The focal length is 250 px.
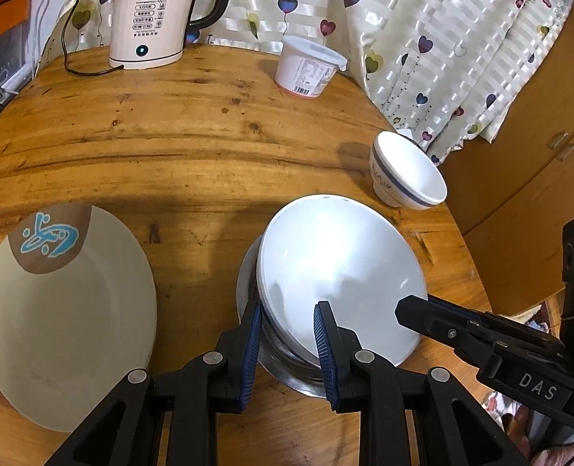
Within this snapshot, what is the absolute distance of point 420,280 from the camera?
153mm

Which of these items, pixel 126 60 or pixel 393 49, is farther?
pixel 393 49

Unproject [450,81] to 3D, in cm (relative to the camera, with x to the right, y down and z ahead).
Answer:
(57.4, -54.4, 62.8)

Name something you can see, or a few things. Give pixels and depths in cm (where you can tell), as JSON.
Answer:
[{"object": "beige plate", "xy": [65, 319]}, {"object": "steel bowl", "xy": [287, 374], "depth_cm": 12.1}, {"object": "large white bowl", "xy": [340, 265], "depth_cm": 17.4}, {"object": "round wooden table", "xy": [164, 142], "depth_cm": 23.4}]

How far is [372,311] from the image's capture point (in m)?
0.163

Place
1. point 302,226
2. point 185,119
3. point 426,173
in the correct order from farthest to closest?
point 426,173, point 185,119, point 302,226

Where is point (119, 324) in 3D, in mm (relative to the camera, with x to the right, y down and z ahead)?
(-95, 51, 113)

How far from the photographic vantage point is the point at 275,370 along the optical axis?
4.79 inches

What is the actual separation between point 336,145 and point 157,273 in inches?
11.26

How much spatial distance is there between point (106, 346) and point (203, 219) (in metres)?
0.127

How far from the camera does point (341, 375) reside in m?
0.070

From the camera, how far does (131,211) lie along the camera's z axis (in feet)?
0.596

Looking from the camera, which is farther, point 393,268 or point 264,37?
point 264,37

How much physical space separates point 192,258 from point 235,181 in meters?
0.090

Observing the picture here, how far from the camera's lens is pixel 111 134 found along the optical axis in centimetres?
21.5

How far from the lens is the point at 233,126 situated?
0.284 metres

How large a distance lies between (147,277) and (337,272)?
0.407ft

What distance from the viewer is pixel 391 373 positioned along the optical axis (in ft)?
0.218
